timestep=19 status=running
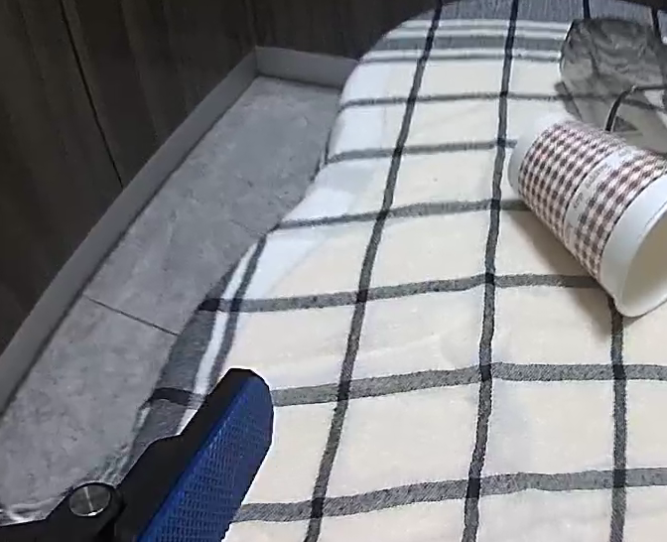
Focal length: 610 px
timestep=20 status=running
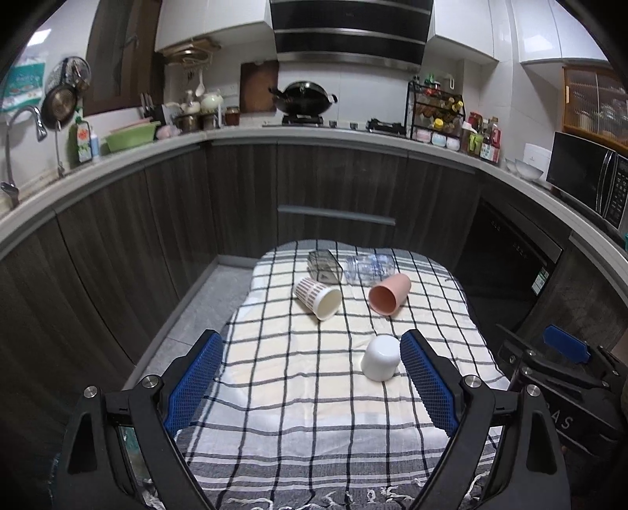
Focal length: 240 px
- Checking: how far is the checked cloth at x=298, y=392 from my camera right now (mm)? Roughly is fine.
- The camera sees the checked cloth at x=298, y=392 at a depth of 362 millimetres.
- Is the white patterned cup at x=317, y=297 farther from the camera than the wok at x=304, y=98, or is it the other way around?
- As for the white patterned cup at x=317, y=297 and the wok at x=304, y=98, the farther away is the wok.
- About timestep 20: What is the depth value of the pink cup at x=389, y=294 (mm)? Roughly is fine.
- Along the camera's viewing axis, the pink cup at x=389, y=294 is 537 millimetres out.
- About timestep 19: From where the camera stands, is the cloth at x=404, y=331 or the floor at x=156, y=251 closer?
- Between the floor at x=156, y=251 and the cloth at x=404, y=331, the nearer to the camera turns out to be the cloth.
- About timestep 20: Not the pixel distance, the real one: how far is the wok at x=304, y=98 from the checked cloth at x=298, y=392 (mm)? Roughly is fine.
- A straight line from the wok at x=304, y=98 to the checked cloth at x=298, y=392 would be 1216 millimetres long.
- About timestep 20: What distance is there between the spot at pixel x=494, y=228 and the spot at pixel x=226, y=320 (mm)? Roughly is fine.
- In the real scene, the spot at pixel x=494, y=228 and the spot at pixel x=226, y=320 are separated by 1302 millimetres, point to point.
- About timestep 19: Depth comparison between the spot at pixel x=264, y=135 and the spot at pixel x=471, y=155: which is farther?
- In terms of distance to the camera, between the spot at pixel x=264, y=135 and the spot at pixel x=471, y=155 the larger belongs to the spot at pixel x=264, y=135.
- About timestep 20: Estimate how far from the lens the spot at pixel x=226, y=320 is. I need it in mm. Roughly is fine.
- The spot at pixel x=226, y=320 appears at a camera distance of 1108 millimetres.
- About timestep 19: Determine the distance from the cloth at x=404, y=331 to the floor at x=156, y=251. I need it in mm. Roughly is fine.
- From the cloth at x=404, y=331 to the floor at x=156, y=251 it is 790 millimetres.
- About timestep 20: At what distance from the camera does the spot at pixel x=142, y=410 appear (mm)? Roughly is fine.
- The spot at pixel x=142, y=410 has a depth from the camera of 52 millimetres.
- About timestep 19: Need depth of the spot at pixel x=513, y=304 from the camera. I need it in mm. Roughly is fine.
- The spot at pixel x=513, y=304 is at a depth of 275 millimetres.
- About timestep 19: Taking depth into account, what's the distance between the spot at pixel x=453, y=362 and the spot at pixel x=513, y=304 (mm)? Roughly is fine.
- A straight line from the spot at pixel x=453, y=362 to the spot at pixel x=513, y=304 would be 44 millimetres long.
